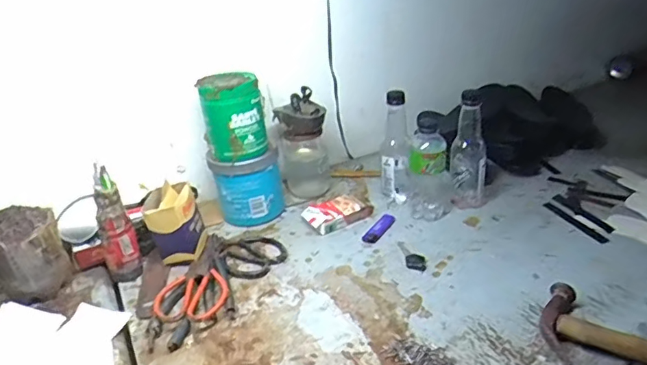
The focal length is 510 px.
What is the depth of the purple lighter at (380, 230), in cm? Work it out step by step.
Edge pixels: (392, 215), (365, 243)
Real size ≈ 6.4 cm
Apparent size = √((392 - 365)² + (243 - 215)²) = 39 px
Depth = focal length · real size / apparent size = 510 · 6.4 / 39 = 83.7 cm
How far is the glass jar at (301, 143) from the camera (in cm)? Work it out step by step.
Edge pixels: (301, 86), (313, 199)
Real size ≈ 21.2 cm
Apparent size = √((313 - 301)² + (199 - 86)²) = 114 px
Depth = focal length · real size / apparent size = 510 · 21.2 / 114 = 94.8 cm
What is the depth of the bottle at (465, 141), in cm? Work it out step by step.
Edge pixels: (468, 89), (467, 208)
Real size ≈ 19.7 cm
Apparent size = √((468 - 467)² + (208 - 89)²) = 119 px
Depth = focal length · real size / apparent size = 510 · 19.7 / 119 = 84.4 cm
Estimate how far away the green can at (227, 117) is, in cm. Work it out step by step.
Edge pixels: (224, 72), (243, 161)
Real size ≈ 15.0 cm
Apparent size = √((243 - 224)² + (161 - 72)²) = 91 px
Depth = focal length · real size / apparent size = 510 · 15.0 / 91 = 84.1 cm
